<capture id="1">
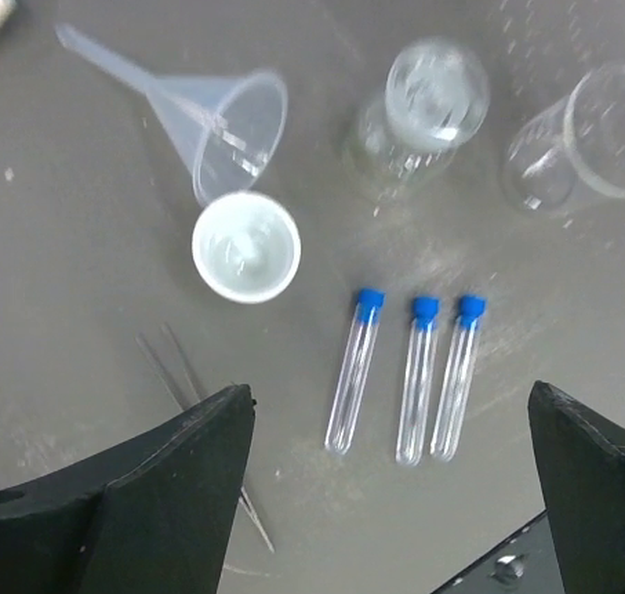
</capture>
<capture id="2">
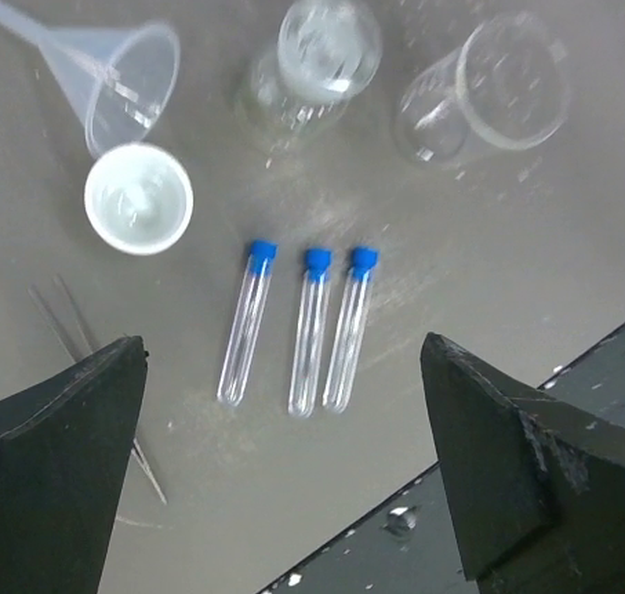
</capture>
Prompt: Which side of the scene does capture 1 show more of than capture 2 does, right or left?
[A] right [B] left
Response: B

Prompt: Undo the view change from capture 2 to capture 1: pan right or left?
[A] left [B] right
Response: B

